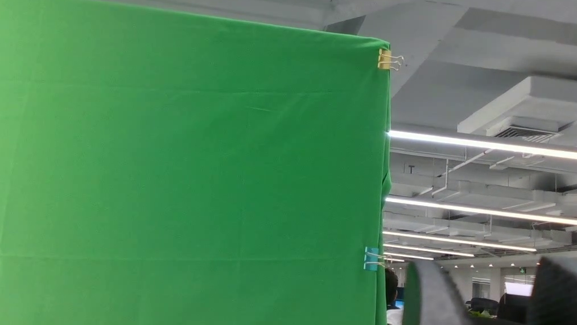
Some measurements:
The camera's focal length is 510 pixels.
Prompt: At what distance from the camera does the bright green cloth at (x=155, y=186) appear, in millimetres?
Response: Depth: 615 mm.

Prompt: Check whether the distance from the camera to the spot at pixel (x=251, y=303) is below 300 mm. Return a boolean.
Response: False

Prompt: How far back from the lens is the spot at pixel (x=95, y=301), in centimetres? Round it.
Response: Maybe 58 cm.

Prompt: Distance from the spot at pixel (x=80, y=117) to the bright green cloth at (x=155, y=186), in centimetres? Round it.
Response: Just about 12 cm.

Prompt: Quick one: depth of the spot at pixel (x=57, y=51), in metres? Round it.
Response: Approximately 0.62 m.

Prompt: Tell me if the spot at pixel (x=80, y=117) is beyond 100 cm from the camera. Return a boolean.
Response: False

